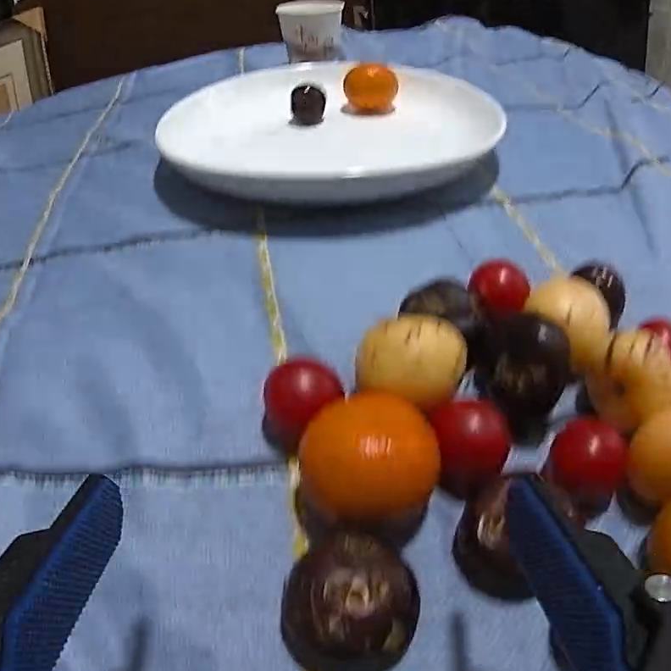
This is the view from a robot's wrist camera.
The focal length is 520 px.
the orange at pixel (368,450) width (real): 0.04 meters
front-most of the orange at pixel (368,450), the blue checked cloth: the orange
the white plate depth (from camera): 0.39 meters
